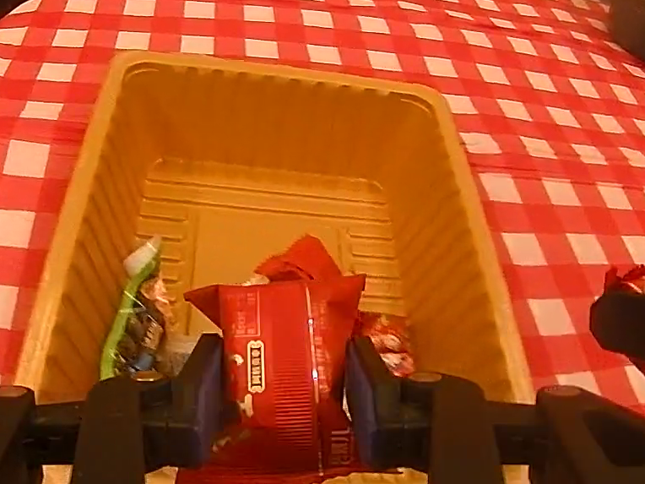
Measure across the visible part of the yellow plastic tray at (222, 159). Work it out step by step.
Physical size: about 21.6 cm
Edge pixels: (56, 228), (486, 227)
Size in the image = sqrt((486 - 56)^2 + (228 - 227)^2) = 430 px
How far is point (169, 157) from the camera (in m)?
0.410
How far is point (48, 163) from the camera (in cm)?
38.8
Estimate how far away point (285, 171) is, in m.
0.420
